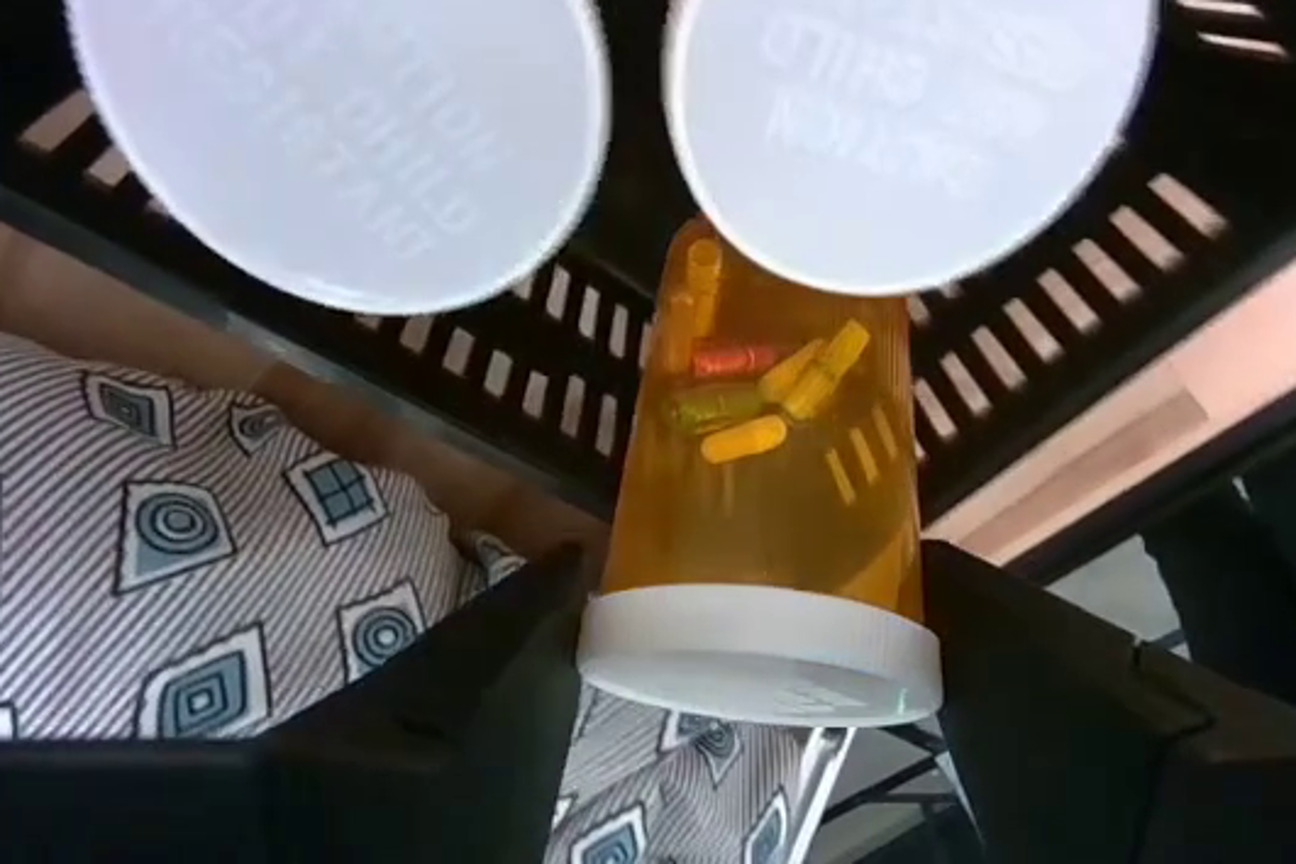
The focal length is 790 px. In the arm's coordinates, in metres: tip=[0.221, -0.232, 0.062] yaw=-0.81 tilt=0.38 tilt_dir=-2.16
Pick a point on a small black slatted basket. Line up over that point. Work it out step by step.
Small black slatted basket: pixel (1165, 206)
Going straight down, the gripper lands at: (755, 569)
Gap right in the image ≈ 0.061 m
Gap up in the image ≈ 0.037 m
Image right, in the arm's axes = (cos(yaw), sin(yaw)) = (cos(-0.81), sin(-0.81)) = (0.689, -0.724)
Image up, in the arm's axes = (-sin(yaw), cos(yaw)) = (0.724, 0.689)
Move = gap right · image right + gap up · image up = 0.061 · (0.689, -0.724) + 0.037 · (0.724, 0.689) = (0.069, -0.019) m
Target = tip + move = (0.221, -0.232) + (0.069, -0.019) = (0.290, -0.251) m
Length of the move = √(0.069² + (-0.019)²) = 0.072 m
Lined up to begin with (within 0.02 m)? 0.072 ≥ 0.02, so no
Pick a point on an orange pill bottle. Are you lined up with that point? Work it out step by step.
Orange pill bottle: pixel (767, 462)
Going straight down, the gripper lands at: (755, 569)
Gap right in the image ≈ -0.001 m
Gap up in the image ≈ 0.025 m
Image right, in the arm's axes = (cos(yaw), sin(yaw)) = (cos(-0.81), sin(-0.81)) = (0.689, -0.724)
Image up, in the arm's axes = (-sin(yaw), cos(yaw)) = (0.724, 0.689)
Move = gap right · image right + gap up · image up = -0.001 · (0.689, -0.724) + 0.025 · (0.724, 0.689) = (0.017, 0.018) m
Target = tip + move = (0.221, -0.232) + (0.017, 0.018) = (0.238, -0.214) m
Length of the move = √(0.017² + 0.018²) = 0.025 m
Lined up (within 0.02 m)? 0.025 ≥ 0.02, so no
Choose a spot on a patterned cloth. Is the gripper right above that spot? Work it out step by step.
Patterned cloth: pixel (115, 572)
Going straight down, the gripper lands at: (755, 569)
Gap right in the image ≈ -0.090 m
Gap up in the image ≈ -0.002 m
Image right, in the arm's axes = (cos(yaw), sin(yaw)) = (cos(-0.81), sin(-0.81)) = (0.689, -0.724)
Image up, in the arm's axes = (-sin(yaw), cos(yaw)) = (0.724, 0.689)
Move = gap right · image right + gap up · image up = -0.090 · (0.689, -0.724) + (-0.002) · (0.724, 0.689) = (-0.063, 0.064) m
Target = tip + move = (0.221, -0.232) + (-0.063, 0.064) = (0.158, -0.168) m
Length of the move = √((-0.063)² + 0.064²) = 0.090 m
Lined up (within 0.02 m)? 0.090 ≥ 0.02, so no
